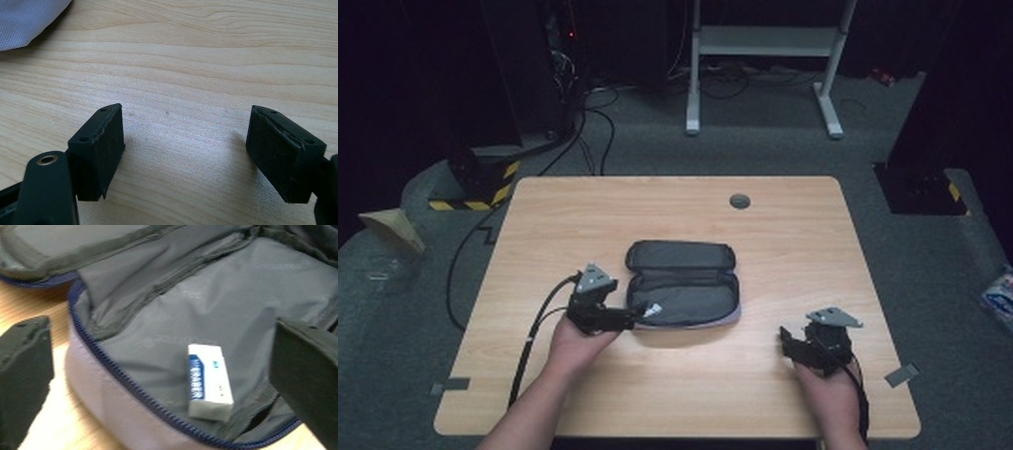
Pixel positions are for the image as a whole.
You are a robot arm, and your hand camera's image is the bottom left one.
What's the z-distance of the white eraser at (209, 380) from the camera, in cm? 13.6
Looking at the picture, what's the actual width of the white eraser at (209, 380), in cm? 1.7
